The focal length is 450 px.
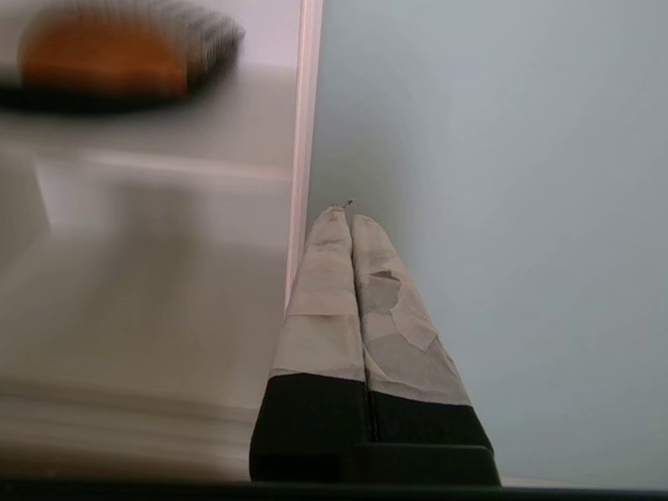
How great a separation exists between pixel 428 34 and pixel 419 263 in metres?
0.249

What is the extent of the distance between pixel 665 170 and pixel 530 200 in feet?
0.440

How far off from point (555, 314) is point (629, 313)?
92 mm

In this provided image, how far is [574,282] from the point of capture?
22.19 inches

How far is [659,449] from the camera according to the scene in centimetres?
75.1

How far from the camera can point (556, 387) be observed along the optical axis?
66.9 cm

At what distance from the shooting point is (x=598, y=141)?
0.466 meters

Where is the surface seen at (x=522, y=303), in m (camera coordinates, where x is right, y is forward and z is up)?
(0.236, 0.581, -0.066)

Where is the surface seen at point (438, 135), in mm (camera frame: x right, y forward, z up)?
(104, 461, 116)

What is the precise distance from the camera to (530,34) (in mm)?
410

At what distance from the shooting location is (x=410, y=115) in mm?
449

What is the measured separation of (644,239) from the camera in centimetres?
53.1

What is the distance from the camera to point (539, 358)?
635mm

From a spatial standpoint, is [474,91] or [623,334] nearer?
[474,91]

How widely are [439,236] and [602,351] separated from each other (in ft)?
0.999

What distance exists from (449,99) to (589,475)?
72.6 cm

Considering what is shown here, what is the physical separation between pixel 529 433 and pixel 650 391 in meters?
0.179

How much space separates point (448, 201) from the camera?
502 mm

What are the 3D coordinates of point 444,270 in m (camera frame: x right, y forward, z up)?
(0.131, 0.552, -0.024)

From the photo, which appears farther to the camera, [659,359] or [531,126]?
[659,359]
